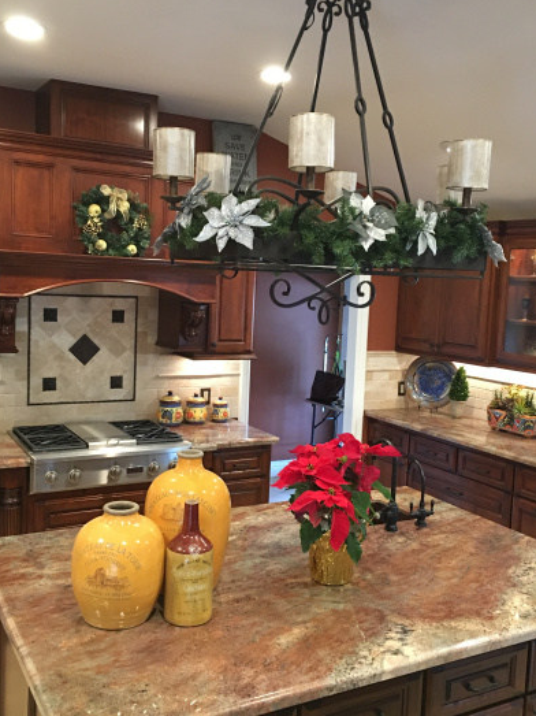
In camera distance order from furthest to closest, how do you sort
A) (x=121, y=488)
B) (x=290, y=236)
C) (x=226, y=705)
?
(x=121, y=488), (x=290, y=236), (x=226, y=705)

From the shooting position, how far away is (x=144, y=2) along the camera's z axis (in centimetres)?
296

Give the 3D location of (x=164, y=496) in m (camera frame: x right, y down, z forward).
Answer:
(-0.30, 0.39, 2.07)

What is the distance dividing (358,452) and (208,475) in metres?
0.47

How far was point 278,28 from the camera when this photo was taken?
3.16 m

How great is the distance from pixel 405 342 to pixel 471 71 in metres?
2.61

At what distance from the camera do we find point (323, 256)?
1.93 meters

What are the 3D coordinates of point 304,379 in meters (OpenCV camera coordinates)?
(0.34, 0.20, 6.78)

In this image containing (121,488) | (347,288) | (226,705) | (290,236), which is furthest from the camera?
(347,288)

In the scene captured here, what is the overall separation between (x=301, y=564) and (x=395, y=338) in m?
3.52

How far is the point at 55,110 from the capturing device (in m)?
3.92

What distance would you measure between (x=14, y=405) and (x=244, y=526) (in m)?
2.06

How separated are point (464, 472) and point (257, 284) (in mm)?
2675

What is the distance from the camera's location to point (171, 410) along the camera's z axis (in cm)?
457

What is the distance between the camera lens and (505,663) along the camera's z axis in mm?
2122

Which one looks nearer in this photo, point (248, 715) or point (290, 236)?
point (248, 715)

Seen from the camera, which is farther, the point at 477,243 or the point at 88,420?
the point at 88,420

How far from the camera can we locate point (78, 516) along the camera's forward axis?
12.8ft

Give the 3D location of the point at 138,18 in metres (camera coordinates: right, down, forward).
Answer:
(-0.56, -1.46, 3.12)

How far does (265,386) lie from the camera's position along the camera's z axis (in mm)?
6568

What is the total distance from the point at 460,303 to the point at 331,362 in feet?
6.31

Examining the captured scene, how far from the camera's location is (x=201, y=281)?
431 centimetres

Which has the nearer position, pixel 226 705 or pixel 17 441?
pixel 226 705
